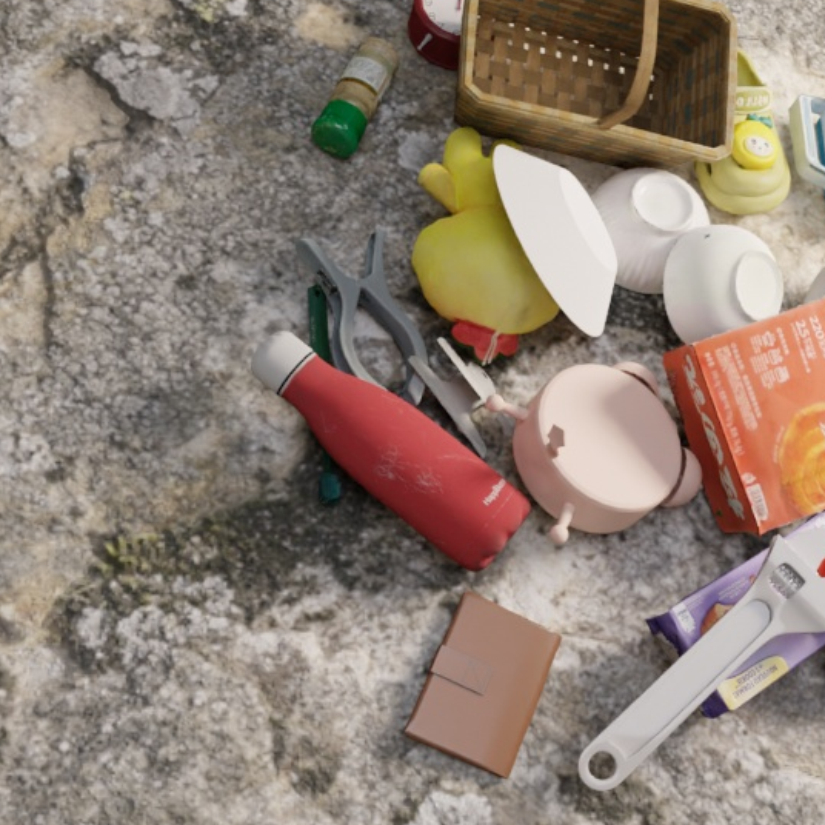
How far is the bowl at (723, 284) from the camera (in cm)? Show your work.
Edges: (664, 305), (780, 268)
True size across the view ~ 10.4 cm
Size in the image = sqrt((780 - 664)**2 + (305 - 268)**2) = 122 px
Focal length ~ 1410 px
Distance = focal length * true size / size in the image = 1410 * 10.4 / 122 = 120.2 cm
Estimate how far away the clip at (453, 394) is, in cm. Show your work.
Edges: (411, 356), (489, 456)
True size across the view ~ 10.3 cm
Size in the image = sqrt((489 - 411)**2 + (456 - 356)**2) = 127 px
Distance = focal length * true size / size in the image = 1410 * 10.3 / 127 = 114.4 cm
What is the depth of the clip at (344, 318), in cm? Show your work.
Edges: (369, 239), (420, 402)
True size across the view ~ 13.8 cm
Size in the image = sqrt((420 - 369)**2 + (402 - 239)**2) = 171 px
Distance = focal length * true size / size in the image = 1410 * 13.8 / 171 = 113.8 cm
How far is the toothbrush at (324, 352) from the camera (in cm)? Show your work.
Edges: (316, 281), (330, 504)
True size across the view ~ 17.7 cm
Size in the image = sqrt((330 - 316)**2 + (504 - 281)**2) = 223 px
Distance = focal length * true size / size in the image = 1410 * 17.7 / 223 = 111.9 cm
